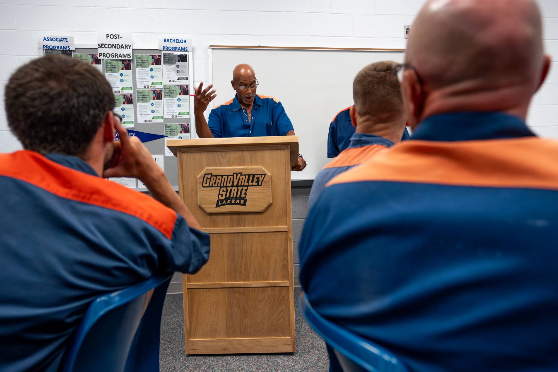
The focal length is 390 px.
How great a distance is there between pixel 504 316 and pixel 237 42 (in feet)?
10.9

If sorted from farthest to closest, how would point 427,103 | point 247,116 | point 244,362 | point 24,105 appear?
point 247,116 > point 244,362 > point 24,105 > point 427,103

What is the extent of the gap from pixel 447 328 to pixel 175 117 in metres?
3.19

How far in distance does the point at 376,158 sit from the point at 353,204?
3.5 inches

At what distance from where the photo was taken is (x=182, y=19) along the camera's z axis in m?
3.32

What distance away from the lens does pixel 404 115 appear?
1422 millimetres

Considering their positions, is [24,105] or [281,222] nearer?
[24,105]

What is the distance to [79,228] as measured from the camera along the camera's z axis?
0.70 metres

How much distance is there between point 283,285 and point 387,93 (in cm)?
120

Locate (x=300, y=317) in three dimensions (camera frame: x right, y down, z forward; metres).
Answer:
(0.15, 0.92, 2.75)

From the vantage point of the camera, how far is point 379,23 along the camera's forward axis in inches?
139

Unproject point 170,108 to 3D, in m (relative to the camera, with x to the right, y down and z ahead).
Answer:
(-0.92, -0.66, 3.35)

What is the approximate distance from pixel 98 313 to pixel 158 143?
2839 millimetres

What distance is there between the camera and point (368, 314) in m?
0.51

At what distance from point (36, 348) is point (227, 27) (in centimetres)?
316

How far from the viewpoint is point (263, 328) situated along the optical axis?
84.8 inches

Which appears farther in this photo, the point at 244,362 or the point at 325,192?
the point at 244,362

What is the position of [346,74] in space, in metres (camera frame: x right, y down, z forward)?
(0.60, -0.99, 3.50)

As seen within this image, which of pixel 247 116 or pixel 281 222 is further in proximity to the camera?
pixel 247 116

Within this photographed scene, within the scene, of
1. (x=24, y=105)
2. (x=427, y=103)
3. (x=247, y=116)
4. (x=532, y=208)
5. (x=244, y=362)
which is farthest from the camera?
(x=247, y=116)

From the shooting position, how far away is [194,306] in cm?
213

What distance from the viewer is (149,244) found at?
79cm

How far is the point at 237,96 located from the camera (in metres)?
3.15
